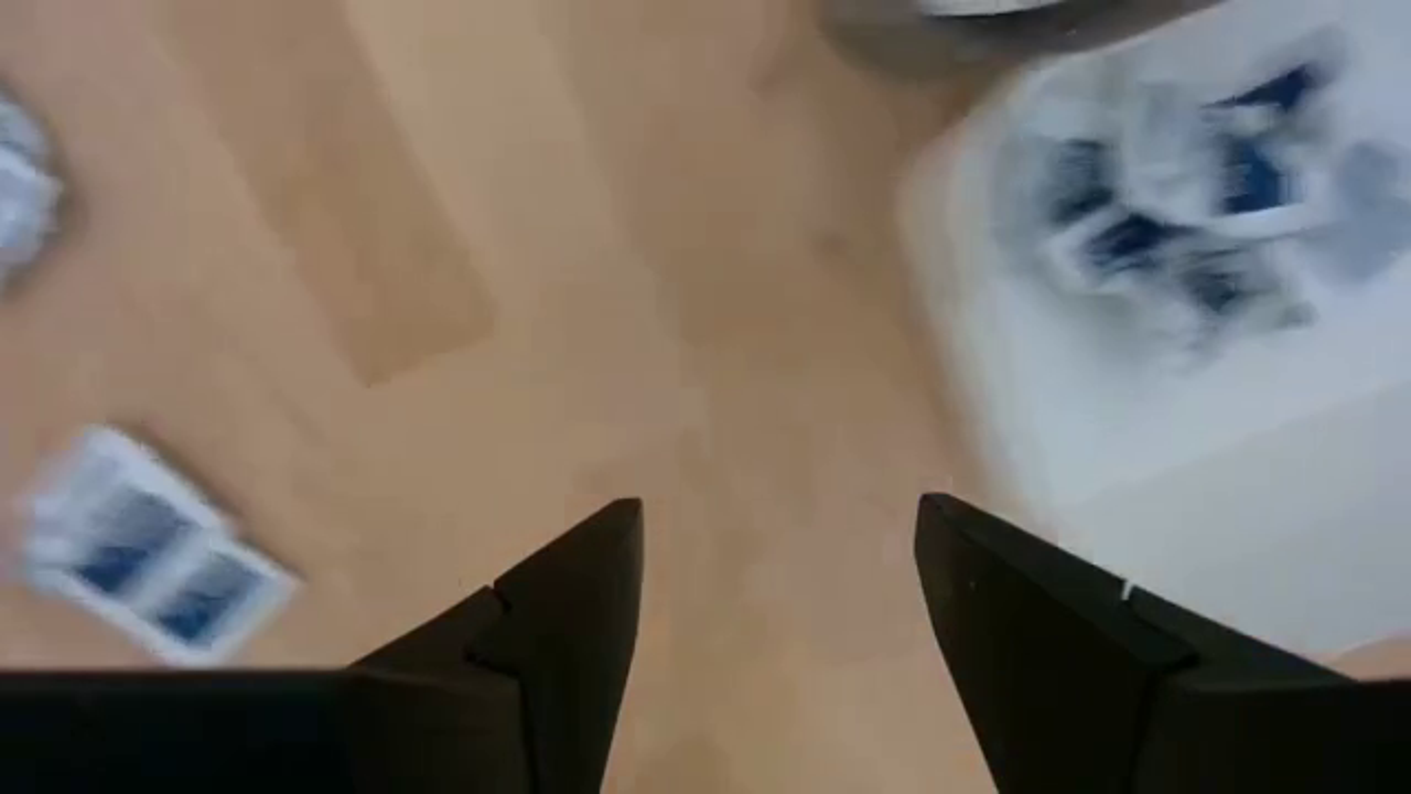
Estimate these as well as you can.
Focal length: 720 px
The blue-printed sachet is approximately 75 mm in width.
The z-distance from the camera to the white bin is 201 mm.
